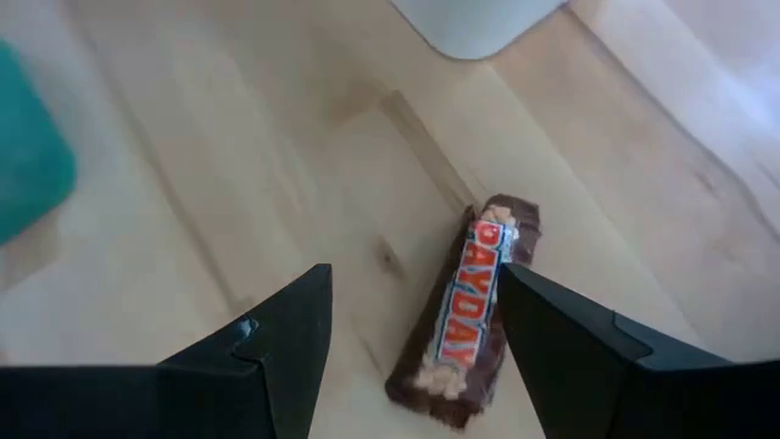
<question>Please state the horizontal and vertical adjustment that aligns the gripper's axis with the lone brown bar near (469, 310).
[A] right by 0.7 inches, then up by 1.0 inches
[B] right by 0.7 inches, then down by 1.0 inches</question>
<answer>B</answer>
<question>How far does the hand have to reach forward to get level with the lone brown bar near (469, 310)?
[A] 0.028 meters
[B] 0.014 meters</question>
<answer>A</answer>
